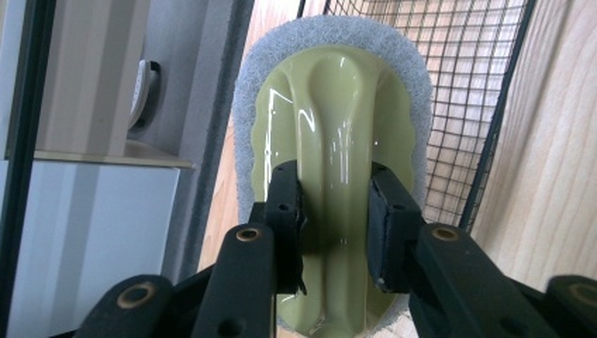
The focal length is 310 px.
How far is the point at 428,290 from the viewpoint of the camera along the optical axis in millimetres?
70

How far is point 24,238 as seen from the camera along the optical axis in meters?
1.018

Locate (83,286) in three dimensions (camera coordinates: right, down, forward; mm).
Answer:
(-839, 458, 1183)

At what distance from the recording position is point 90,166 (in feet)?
3.653

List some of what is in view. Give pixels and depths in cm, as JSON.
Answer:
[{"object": "scrubber", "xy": [338, 106], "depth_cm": 9.0}]

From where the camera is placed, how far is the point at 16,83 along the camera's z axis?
81.8 centimetres

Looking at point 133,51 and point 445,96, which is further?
point 133,51

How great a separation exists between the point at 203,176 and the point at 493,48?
1.323 m

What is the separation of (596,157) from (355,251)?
22.5cm

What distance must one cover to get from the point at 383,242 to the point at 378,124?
43mm

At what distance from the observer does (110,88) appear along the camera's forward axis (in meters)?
1.131

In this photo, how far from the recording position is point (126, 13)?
1124mm

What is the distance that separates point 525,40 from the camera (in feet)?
0.771

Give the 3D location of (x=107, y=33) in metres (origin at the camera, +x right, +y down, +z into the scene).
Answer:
(-0.689, -0.491, 1.093)

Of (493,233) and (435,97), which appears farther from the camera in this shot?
(435,97)

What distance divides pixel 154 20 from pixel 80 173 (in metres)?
1.127

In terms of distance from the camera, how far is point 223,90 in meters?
1.374

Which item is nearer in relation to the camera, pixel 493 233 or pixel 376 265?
pixel 376 265
